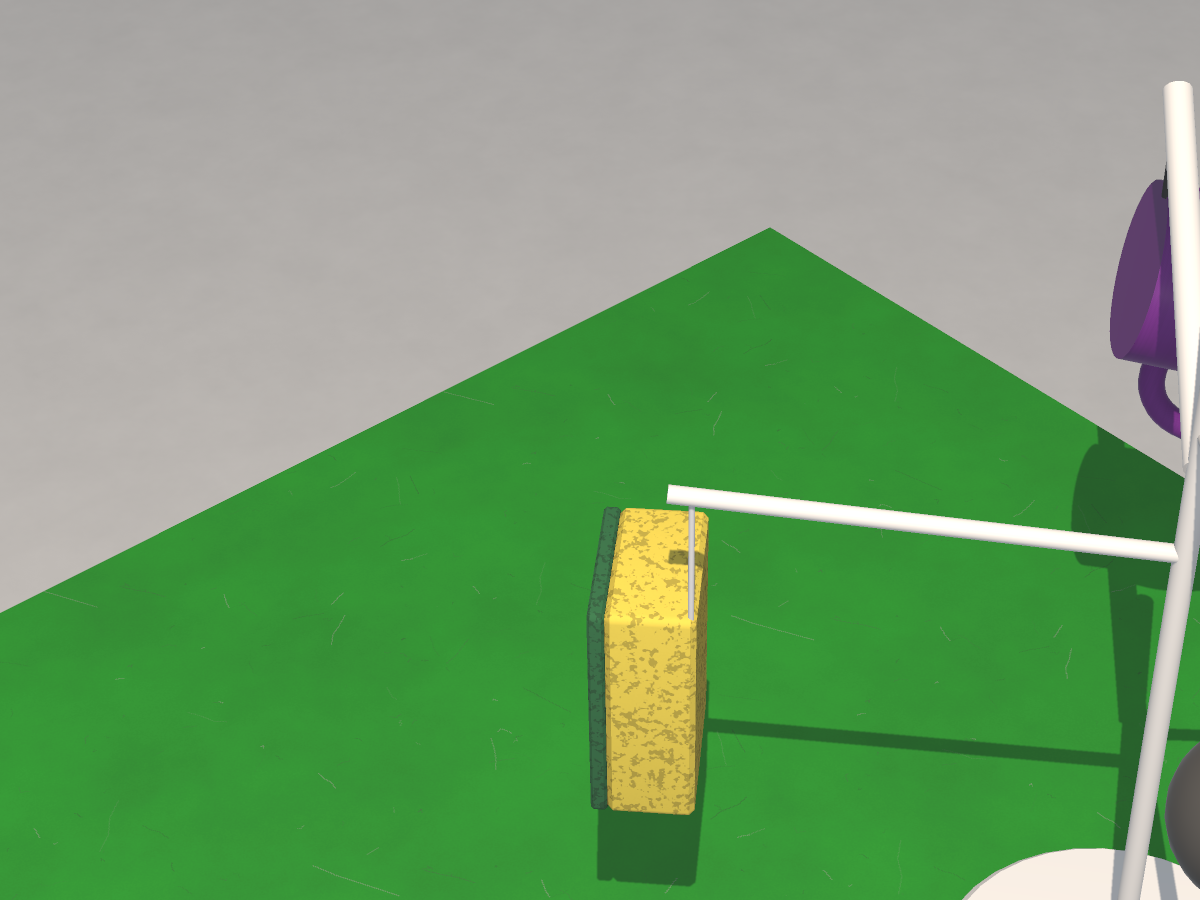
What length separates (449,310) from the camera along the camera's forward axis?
8.616 ft

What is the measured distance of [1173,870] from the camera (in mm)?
1013

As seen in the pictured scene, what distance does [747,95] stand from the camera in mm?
2951

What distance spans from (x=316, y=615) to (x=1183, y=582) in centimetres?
44.8

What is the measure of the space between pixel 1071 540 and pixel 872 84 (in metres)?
2.178

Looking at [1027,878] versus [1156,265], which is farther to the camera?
[1027,878]

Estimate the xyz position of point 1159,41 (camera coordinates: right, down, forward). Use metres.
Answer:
(0.657, -0.480, 3.033)

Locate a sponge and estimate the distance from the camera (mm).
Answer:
(646, 662), 889 mm

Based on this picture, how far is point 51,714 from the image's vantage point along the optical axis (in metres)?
1.111

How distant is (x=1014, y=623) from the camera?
45.17 inches

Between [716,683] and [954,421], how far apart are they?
8.68 inches

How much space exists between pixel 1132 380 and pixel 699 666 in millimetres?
1679

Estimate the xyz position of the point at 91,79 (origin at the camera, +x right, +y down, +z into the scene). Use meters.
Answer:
(-0.591, -0.431, 3.002)

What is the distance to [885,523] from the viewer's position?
2.760 ft

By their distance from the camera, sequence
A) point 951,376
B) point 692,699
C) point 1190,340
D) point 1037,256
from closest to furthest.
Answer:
1. point 1190,340
2. point 692,699
3. point 951,376
4. point 1037,256

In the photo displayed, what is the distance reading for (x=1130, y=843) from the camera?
0.924m

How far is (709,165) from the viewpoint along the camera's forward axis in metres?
2.835

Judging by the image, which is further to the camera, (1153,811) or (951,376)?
(951,376)
